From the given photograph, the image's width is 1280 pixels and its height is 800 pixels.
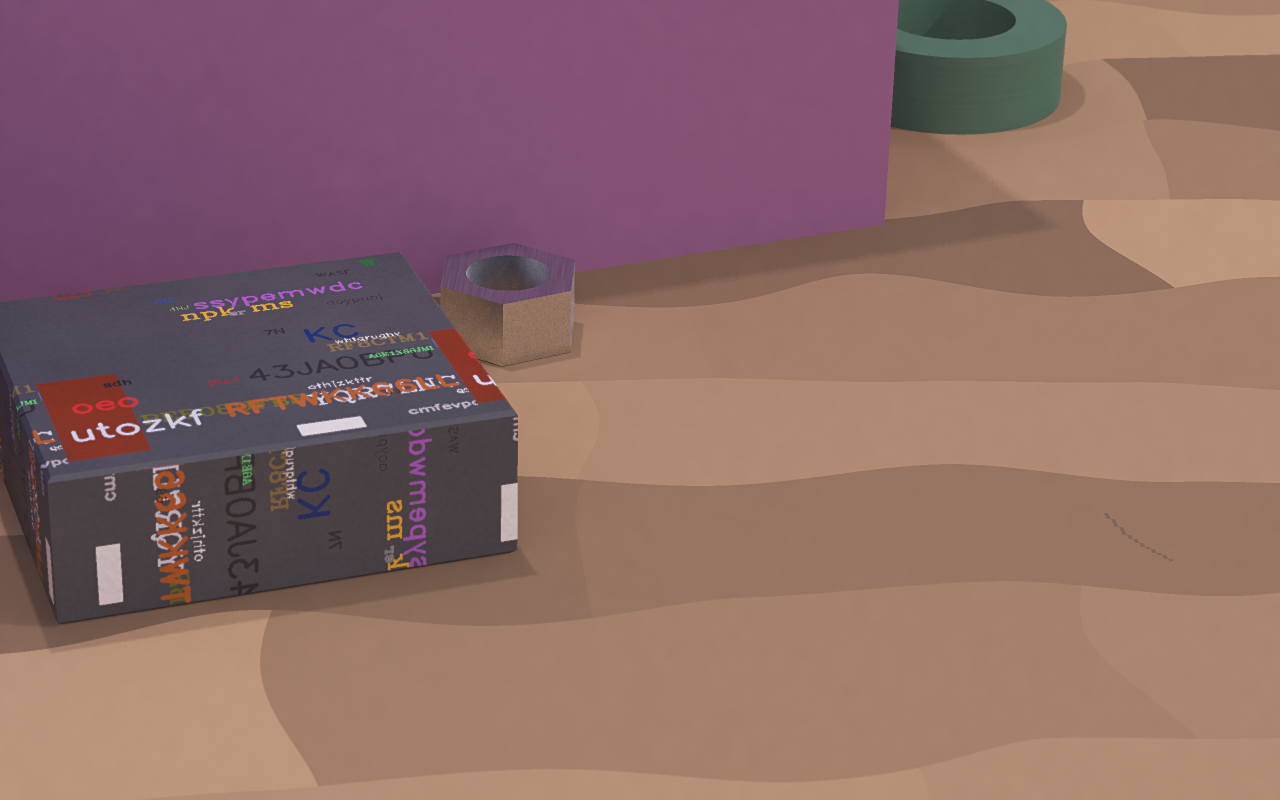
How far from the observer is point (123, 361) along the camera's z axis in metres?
0.53

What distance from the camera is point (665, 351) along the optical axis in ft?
1.98

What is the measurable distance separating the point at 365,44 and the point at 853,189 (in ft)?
0.39

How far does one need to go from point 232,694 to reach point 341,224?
148mm

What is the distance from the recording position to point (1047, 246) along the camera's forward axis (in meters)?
0.66

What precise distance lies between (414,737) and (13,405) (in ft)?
0.32

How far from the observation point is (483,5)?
60.3cm

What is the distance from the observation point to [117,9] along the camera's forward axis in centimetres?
57.3

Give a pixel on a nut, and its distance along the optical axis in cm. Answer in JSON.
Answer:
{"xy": [510, 302], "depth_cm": 59.1}

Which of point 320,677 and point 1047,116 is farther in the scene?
point 1047,116

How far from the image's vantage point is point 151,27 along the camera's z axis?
57.7 centimetres

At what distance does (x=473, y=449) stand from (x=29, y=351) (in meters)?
0.08

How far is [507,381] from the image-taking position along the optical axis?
0.59 meters

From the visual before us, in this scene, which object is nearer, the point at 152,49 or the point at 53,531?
the point at 53,531

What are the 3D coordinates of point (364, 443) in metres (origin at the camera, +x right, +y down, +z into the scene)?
(-0.046, 0.007, 0.511)

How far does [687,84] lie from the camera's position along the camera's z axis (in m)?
0.63

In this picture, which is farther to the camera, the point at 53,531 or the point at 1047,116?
the point at 1047,116

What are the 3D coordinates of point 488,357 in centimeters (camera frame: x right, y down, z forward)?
(-3.0, -0.8, 59.7)
